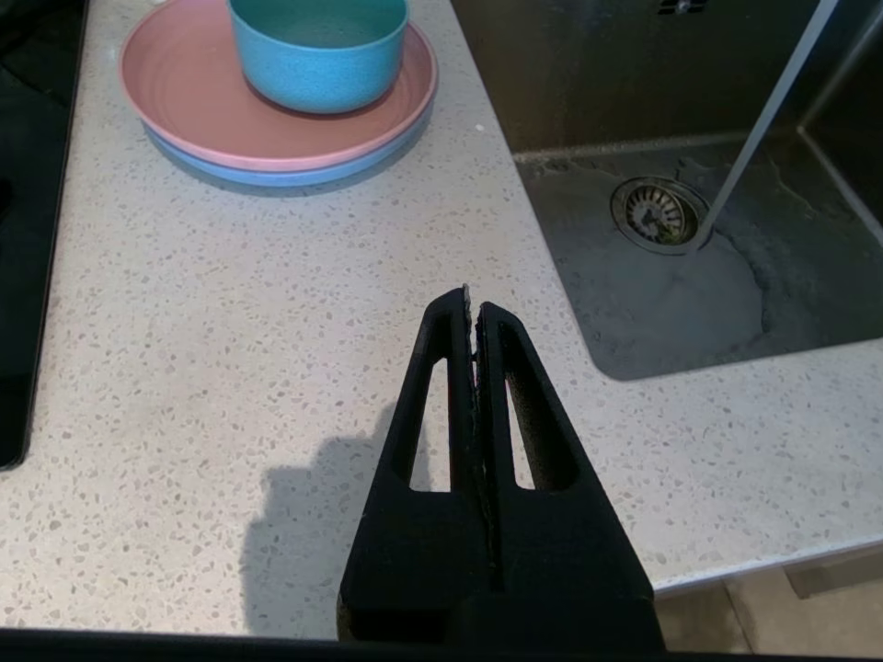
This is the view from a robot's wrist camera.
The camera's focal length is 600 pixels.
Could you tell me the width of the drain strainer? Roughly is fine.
4 inches.
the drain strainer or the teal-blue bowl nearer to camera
The teal-blue bowl.
